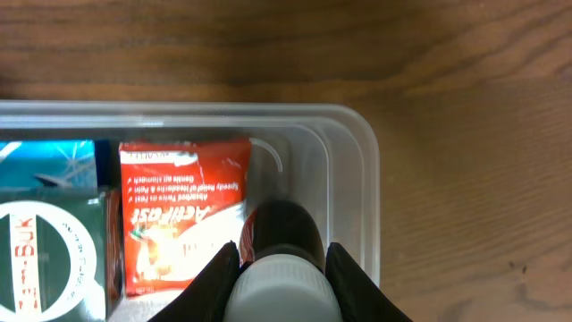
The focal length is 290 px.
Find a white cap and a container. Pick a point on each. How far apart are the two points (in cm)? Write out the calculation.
White cap: at (282, 292), depth ≈ 7.1 cm
Container: at (315, 161), depth ≈ 20.7 cm
Offset across the image ≈ 3.9 cm
Depth offset = 20.7 − 7.1 = 13.6 cm
Straight-line distance = √(offset across the image² + depth offset²) = √(3.9² + 13.6²) = 14.1 cm
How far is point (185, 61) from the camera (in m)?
0.189
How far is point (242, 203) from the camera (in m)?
0.164
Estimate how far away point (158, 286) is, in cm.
15.9
